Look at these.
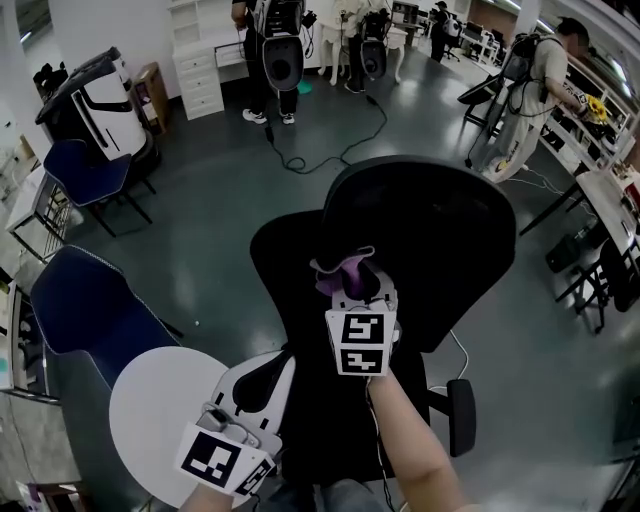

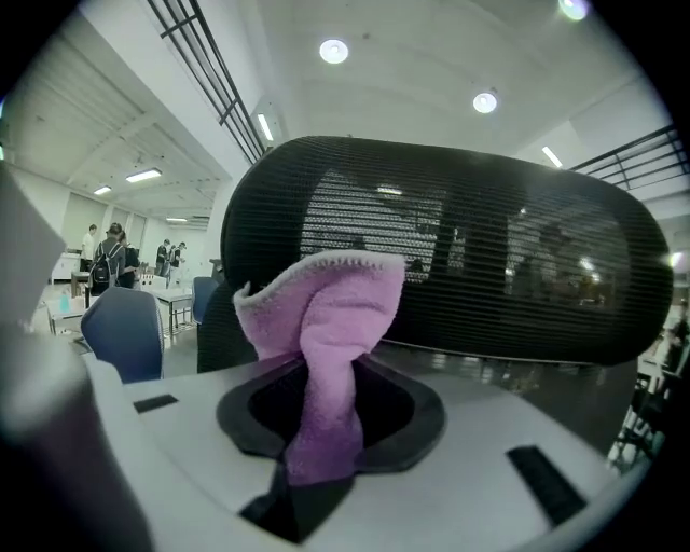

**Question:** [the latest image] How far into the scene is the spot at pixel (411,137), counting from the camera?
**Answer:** 3.65 m

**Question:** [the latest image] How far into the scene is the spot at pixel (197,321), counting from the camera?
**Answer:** 1.11 m

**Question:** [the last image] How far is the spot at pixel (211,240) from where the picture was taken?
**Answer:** 1.93 m

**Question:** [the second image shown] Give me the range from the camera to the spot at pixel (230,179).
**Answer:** 1.94 m

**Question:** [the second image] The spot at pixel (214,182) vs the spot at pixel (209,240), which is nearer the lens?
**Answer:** the spot at pixel (209,240)

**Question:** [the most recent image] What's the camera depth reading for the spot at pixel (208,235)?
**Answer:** 1.91 m

